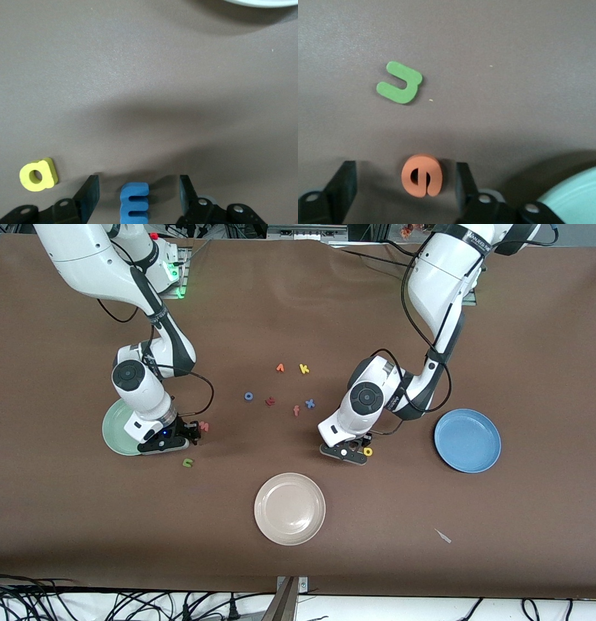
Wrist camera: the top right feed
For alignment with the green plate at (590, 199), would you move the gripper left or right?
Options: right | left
right
